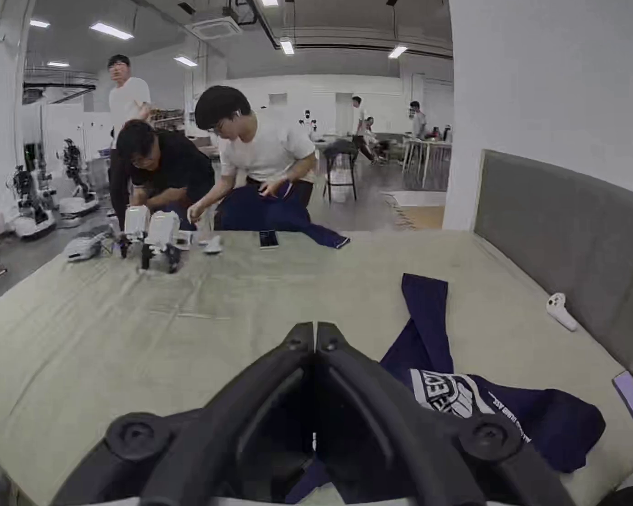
- What depth does the camera see the surface at [360, 222] at? Tell me briefly.
- Somewhere near 258.8 cm.
- Work out how far the surface at [339, 228] is from the camera's viewpoint. Answer in a sentence.
- That's 250.6 cm.
- What's the z-distance of the surface at [515, 62] from the camera? Answer in a sentence.
- It's roughly 62.9 cm from the lens.
- Let me know the depth of the surface at [243, 144]. Tell me briefly.
- 111.3 cm, roughly.
- Taking 60 cm as the threshold, is the surface at [199, 358] beyond it from the camera?
- No
- What's the z-distance of the surface at [410, 185] from the camera? Tell me briefly.
- Somewhere near 403.9 cm.
- what depth is the surface at [95, 269] at
Answer in a sentence.
- The surface at [95, 269] sits about 74.7 cm away.
- In the actual world, the surface at [243, 144] is how far from the surface at [199, 358]? Tell me briefly.
- Estimated: 97.2 cm.
